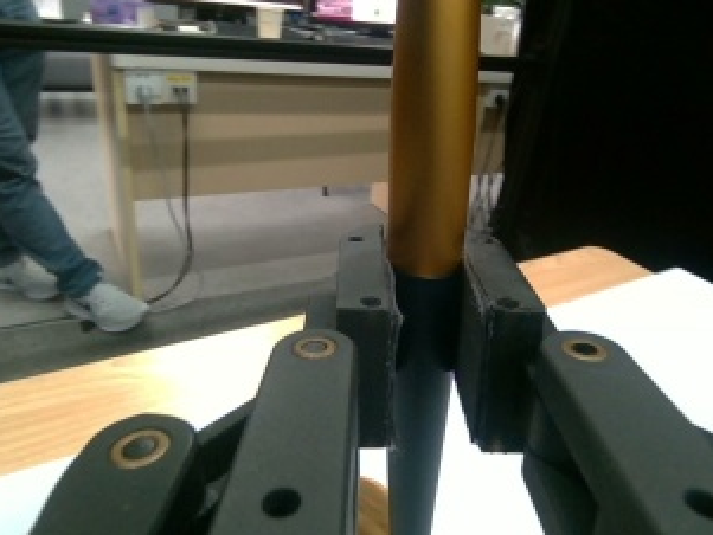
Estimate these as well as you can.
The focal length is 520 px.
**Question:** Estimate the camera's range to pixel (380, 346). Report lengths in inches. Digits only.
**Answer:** 3.2

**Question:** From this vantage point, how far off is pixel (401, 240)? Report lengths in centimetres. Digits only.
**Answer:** 9.2

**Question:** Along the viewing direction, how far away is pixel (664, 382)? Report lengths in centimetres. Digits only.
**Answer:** 39.7

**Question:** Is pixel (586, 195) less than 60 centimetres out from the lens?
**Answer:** no

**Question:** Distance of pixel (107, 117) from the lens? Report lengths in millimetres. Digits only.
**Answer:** 1490

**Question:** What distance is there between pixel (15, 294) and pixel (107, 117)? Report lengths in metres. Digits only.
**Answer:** 0.607

